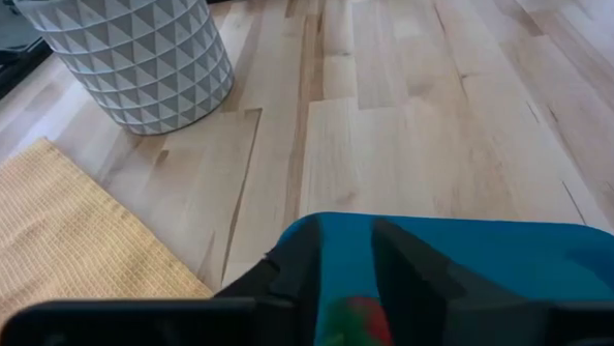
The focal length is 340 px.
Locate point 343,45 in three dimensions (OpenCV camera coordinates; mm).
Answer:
(40, -138, 359)

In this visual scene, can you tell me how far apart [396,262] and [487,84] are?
0.252m

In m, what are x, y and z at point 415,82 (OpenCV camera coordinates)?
(0.096, -0.080, 0.294)

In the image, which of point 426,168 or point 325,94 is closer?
point 426,168

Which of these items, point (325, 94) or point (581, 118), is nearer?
point (581, 118)

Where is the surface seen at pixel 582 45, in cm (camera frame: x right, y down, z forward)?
(24.3, -11.3, 28.5)

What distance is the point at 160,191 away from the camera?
0.864 ft

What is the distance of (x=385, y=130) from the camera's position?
0.858 feet

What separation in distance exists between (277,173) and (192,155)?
8.2 centimetres

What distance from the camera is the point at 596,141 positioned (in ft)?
0.709

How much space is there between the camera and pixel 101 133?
1.093 ft

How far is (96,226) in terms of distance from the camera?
0.245 m

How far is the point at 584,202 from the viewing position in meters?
0.190

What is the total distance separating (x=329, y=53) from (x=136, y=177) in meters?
0.222

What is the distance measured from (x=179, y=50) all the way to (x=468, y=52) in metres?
0.259

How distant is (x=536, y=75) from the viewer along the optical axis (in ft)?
0.888

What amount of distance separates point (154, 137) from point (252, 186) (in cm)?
12.8

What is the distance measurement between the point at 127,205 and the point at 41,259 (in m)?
0.063

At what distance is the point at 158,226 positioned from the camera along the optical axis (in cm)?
23.9

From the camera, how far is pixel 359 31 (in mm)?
373

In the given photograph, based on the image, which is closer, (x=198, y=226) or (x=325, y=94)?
(x=198, y=226)
